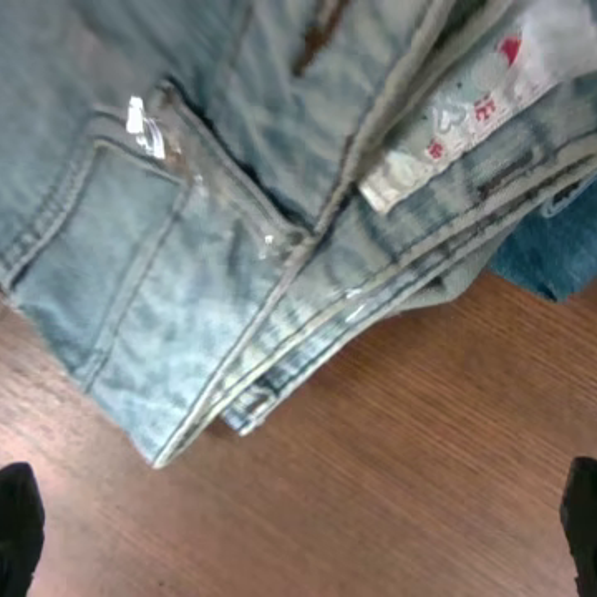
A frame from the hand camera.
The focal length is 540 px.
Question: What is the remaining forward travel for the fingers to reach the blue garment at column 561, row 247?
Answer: about 0.07 m

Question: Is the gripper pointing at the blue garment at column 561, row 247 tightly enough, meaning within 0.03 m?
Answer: no

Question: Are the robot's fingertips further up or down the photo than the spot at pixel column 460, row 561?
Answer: up

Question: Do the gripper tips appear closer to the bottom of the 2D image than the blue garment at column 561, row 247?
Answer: yes

